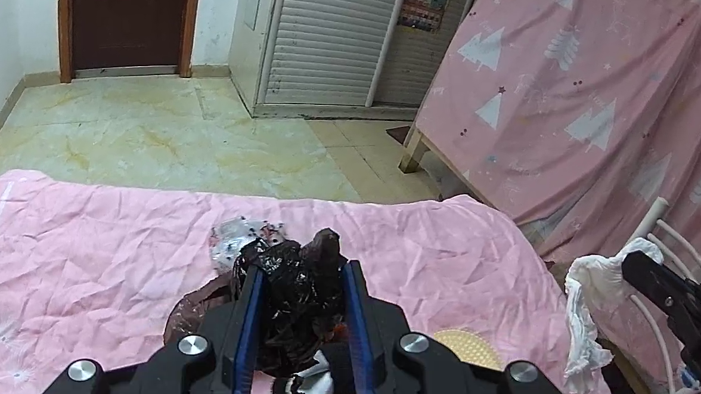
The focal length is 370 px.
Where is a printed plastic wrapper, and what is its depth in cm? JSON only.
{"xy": [235, 232], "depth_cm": 27.2}
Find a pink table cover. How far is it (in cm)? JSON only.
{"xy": [53, 273], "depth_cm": 22.0}
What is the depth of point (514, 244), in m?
0.352
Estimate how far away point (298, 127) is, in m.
2.045
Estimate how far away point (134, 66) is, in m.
2.161
